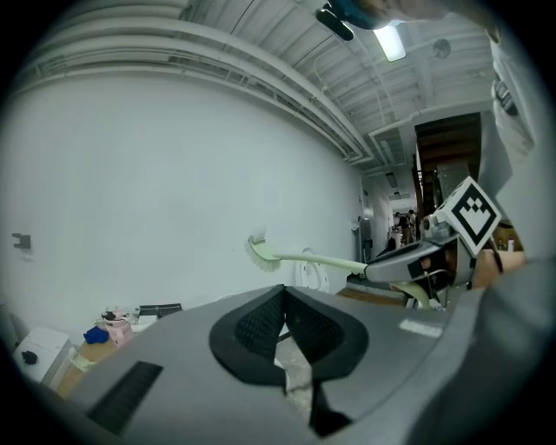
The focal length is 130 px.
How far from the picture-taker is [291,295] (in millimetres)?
94

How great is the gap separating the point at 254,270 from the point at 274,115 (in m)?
1.741

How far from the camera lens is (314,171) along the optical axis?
1.684m

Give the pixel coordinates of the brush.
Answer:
(299,256)

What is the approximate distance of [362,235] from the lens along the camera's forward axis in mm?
2150

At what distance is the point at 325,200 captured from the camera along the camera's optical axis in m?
1.789

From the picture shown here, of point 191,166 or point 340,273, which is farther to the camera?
point 340,273

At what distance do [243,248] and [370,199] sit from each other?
382.0 centimetres

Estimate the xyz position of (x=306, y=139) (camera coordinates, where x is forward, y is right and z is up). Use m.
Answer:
(1.657, 0.368, 1.159)

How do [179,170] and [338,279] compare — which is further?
[338,279]

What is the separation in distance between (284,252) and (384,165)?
3.372 m

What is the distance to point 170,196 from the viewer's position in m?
0.720

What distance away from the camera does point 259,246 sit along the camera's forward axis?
30.5 cm

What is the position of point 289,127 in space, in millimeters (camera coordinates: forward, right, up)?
(1471, 123, 1211)

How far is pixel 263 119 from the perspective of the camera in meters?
1.231

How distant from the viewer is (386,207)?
15.700ft

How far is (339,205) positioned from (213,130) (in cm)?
197.0

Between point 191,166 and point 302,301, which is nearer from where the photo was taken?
point 302,301
